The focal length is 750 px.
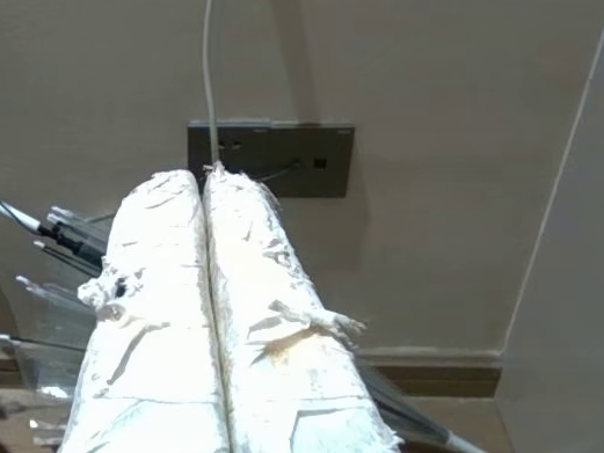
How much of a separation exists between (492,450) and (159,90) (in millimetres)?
599

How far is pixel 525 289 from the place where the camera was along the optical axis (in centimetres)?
95.0

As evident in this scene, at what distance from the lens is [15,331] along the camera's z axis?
0.963 meters

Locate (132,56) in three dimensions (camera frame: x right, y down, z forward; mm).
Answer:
(-168, -170, 730)

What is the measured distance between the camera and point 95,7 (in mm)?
696

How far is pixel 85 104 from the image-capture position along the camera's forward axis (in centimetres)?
75.6

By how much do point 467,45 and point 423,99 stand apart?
0.212 feet

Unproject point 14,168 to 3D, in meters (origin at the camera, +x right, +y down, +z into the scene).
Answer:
(-0.320, -0.065, 0.795)

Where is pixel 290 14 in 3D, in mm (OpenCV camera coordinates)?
(-14, -200, 723)

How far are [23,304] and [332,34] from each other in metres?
0.521

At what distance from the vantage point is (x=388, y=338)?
3.308ft

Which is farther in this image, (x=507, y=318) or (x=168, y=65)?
(x=507, y=318)

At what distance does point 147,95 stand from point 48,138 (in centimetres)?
12.3

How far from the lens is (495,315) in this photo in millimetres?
990

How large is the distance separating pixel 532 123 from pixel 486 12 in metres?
0.137

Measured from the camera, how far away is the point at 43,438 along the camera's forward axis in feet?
3.049

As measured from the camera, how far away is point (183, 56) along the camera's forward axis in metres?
0.737

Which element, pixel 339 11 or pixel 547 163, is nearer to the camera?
pixel 339 11

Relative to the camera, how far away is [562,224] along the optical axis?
850 millimetres

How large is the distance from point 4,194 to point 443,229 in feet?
1.650

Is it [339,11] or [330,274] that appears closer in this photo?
[339,11]
